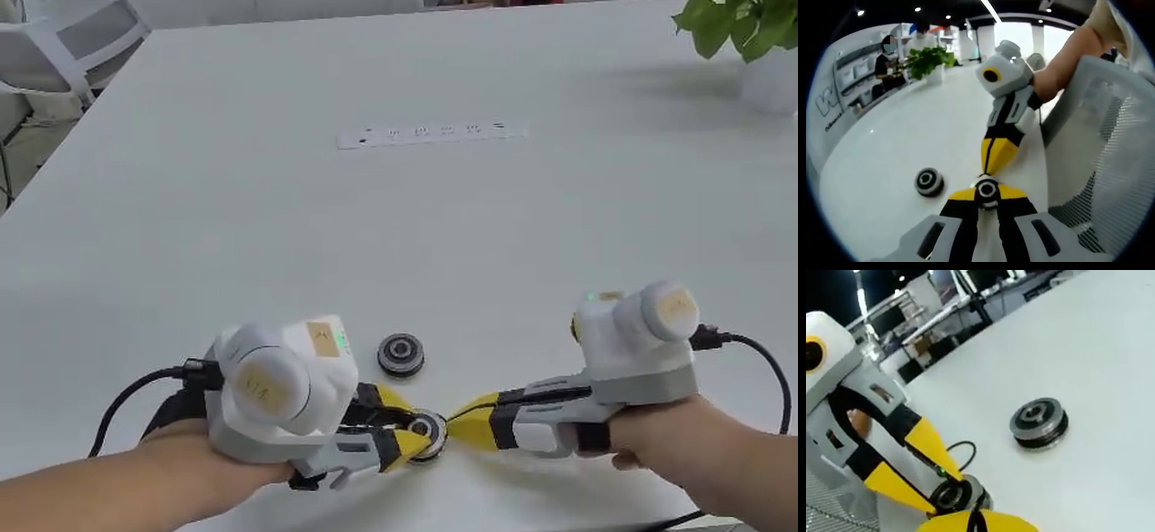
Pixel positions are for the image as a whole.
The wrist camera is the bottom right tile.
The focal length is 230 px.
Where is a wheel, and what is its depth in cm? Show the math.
Pixel: (1040, 421)
Endpoints: (1013, 436), (1064, 410)
Size in pixels = √((1064 - 1013)² + (436 - 410)²) = 57 px
True size ≈ 4.2 cm
Depth = focal length × true size / size in pixels = 230 × 4.2 / 57 = 16.9 cm
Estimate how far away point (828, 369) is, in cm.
11.9
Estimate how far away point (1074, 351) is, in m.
0.262
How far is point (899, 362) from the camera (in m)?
3.301
